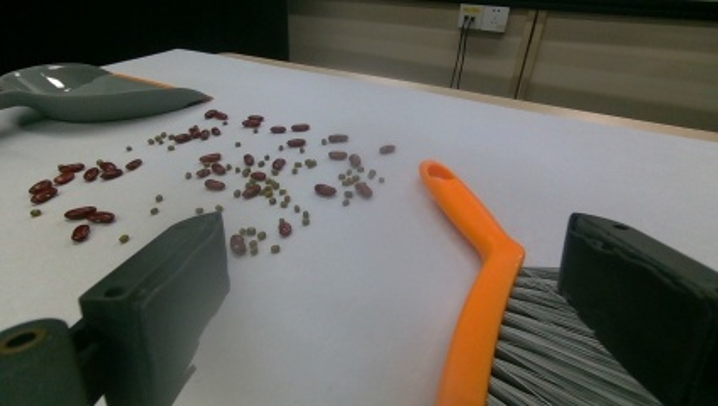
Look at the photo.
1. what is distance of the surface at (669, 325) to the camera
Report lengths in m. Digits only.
0.062
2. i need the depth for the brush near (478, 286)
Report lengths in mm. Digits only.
173
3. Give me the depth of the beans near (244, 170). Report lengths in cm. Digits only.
27.6
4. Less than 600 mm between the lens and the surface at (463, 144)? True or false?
true
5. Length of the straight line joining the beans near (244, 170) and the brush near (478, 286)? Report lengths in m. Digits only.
0.186
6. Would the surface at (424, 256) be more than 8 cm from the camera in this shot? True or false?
true
